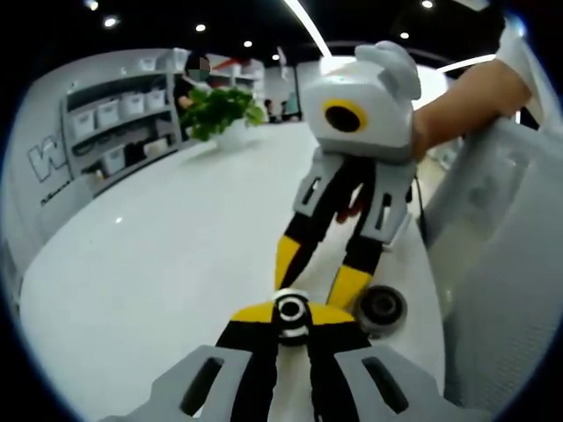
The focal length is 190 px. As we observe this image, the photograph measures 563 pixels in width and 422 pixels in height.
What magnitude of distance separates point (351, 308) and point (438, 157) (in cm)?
430.2

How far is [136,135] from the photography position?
1.713 meters

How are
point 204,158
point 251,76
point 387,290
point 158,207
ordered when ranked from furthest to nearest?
1. point 251,76
2. point 204,158
3. point 158,207
4. point 387,290

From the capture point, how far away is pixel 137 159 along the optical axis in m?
1.600

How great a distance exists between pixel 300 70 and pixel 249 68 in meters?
1.519

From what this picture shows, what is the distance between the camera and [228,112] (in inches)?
23.96

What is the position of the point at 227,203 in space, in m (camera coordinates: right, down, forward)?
(-0.105, -0.022, 0.314)

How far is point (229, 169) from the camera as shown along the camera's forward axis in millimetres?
494

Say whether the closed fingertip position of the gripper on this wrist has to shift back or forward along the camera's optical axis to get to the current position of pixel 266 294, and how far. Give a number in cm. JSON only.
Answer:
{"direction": "forward", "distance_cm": 4.1}

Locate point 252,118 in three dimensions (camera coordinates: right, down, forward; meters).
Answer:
(-0.149, -0.412, 0.700)

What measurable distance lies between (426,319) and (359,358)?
0.363 feet

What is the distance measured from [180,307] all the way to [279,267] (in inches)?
4.24

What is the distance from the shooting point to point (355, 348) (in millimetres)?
59

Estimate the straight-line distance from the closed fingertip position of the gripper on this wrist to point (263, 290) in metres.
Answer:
0.052

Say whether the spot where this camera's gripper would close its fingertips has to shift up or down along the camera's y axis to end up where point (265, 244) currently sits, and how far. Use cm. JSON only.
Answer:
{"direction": "up", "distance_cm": 2.5}

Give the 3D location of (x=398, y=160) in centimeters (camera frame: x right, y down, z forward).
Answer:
(7.5, -3.8, 10.6)

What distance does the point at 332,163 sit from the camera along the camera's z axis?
14.6cm

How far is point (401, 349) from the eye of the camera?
0.307 ft

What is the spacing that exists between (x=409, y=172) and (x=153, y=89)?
2.983 m

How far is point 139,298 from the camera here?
147 mm

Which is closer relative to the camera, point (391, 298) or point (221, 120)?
point (391, 298)

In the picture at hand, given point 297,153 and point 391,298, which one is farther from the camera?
point 297,153

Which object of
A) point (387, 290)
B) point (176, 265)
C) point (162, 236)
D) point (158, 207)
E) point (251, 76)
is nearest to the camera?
point (387, 290)

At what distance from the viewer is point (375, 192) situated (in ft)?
0.388

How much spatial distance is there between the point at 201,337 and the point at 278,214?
19.0 cm

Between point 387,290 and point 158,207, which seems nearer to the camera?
point 387,290

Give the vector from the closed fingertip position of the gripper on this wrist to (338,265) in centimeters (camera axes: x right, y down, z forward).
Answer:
(4.7, -1.0, 6.2)
